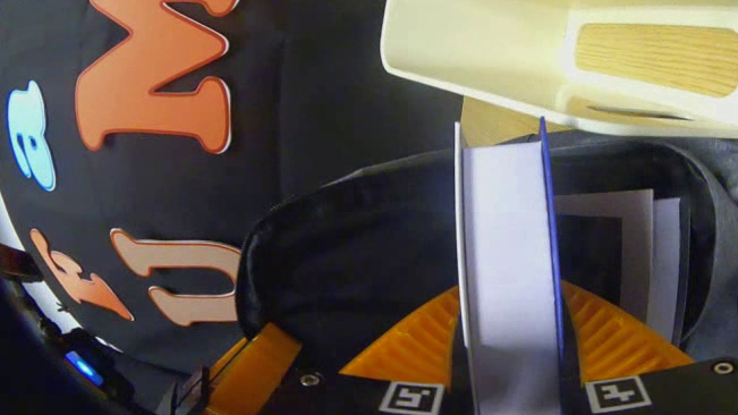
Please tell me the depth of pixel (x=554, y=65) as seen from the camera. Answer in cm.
28.0
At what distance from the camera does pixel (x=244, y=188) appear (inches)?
22.3
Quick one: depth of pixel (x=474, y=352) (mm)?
110
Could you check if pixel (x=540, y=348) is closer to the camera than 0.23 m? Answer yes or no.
Yes
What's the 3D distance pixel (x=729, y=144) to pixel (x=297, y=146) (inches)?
20.9
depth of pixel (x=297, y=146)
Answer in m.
0.552
